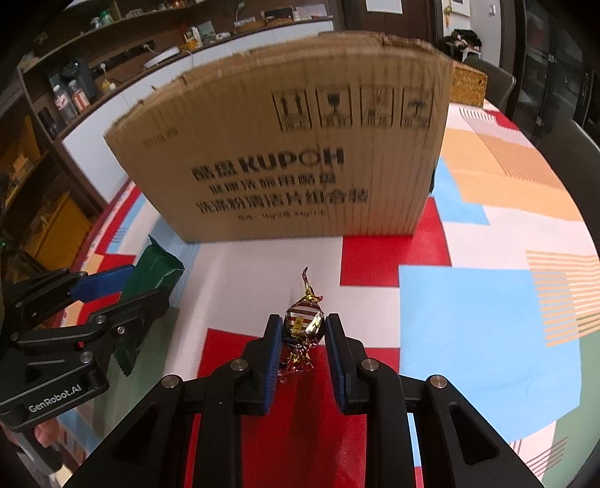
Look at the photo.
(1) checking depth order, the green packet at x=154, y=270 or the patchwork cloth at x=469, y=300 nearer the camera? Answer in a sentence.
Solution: Weighing the green packet at x=154, y=270 against the patchwork cloth at x=469, y=300 for camera distance, the nearer is the green packet.
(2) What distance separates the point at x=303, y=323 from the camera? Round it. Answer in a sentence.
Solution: The photo places the point at x=303, y=323 at a depth of 0.11 m.
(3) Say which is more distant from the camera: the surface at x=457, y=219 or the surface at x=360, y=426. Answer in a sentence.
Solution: When the surface at x=457, y=219 and the surface at x=360, y=426 are compared by camera distance, the farther is the surface at x=457, y=219.
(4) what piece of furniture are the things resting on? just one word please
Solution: table
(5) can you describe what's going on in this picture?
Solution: a gripper with two dark fingers is at a small shiny wrapped item on a table with a colorful patchwork pattern, while another gripper on the left holds something green. a big cardboard box with printed writing stands behind them. there are cluttered shelves and some chairs in the background.
